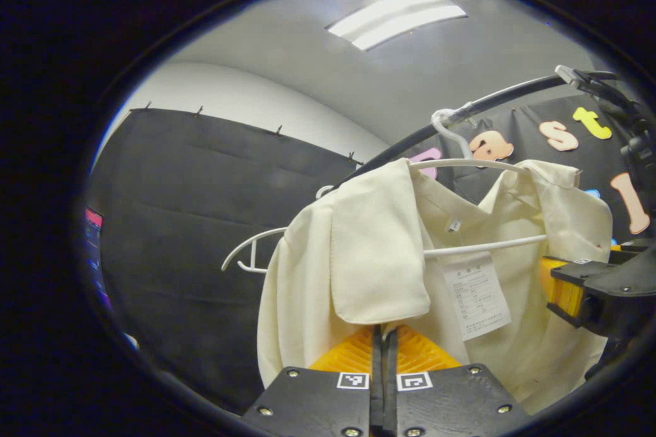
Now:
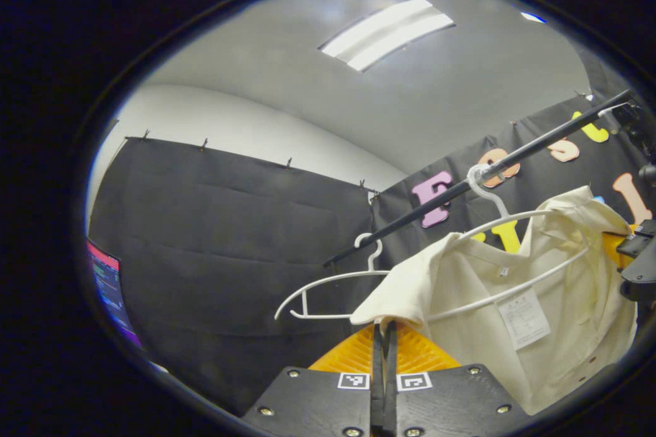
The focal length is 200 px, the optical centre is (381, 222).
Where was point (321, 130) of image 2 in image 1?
[317, 102]
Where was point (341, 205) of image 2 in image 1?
[326, 174]
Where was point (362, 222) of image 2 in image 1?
hidden
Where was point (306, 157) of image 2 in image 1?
[298, 126]
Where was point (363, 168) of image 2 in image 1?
[354, 141]
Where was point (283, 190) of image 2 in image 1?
[269, 155]
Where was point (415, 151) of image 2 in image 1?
[411, 130]
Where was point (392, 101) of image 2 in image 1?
[393, 79]
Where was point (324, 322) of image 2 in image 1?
hidden
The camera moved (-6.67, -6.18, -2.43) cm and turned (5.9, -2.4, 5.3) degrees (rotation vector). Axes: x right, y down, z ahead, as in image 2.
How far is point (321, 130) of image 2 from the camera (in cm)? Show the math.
Same point in image 1: (317, 102)
Lens distortion: too large to triangulate
Depth ≈ 179.3 cm
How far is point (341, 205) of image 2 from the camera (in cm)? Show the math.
Same point in image 1: (326, 174)
Lens distortion: too large to triangulate
Depth ≈ 132.5 cm
